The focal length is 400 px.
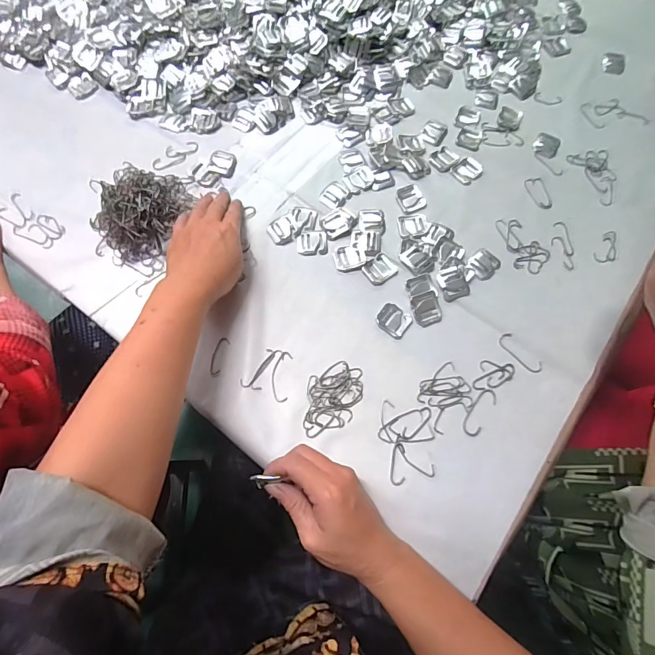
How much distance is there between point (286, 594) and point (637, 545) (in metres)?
0.33

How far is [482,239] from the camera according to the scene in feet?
1.56

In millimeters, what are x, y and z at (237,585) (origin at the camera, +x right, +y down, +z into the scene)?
(-100, 285, 440)

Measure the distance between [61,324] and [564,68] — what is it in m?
0.81

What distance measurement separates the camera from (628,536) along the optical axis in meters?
0.29

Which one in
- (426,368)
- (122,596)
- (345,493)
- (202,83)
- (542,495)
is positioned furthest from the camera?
(202,83)

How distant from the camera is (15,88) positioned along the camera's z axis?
55.8 centimetres

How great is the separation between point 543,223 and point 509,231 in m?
0.04

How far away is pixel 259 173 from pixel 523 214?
0.33 m

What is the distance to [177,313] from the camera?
13.28 inches

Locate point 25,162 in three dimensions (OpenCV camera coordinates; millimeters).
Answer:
(-380, -208, 501)

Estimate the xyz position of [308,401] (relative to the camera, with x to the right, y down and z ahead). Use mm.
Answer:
(-19, 75, 400)

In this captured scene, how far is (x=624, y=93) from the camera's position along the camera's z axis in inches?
22.20

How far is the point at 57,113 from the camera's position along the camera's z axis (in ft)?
1.76

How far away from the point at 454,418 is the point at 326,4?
0.58 meters

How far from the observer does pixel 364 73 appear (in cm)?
55.2

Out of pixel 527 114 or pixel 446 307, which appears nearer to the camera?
pixel 446 307

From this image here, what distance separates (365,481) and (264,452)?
9.9cm

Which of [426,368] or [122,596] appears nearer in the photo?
[122,596]

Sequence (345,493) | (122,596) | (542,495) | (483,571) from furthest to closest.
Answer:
1. (542,495)
2. (483,571)
3. (345,493)
4. (122,596)

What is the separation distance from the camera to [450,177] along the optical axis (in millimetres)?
504

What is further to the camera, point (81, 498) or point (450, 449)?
point (450, 449)

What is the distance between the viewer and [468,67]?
1.879 feet
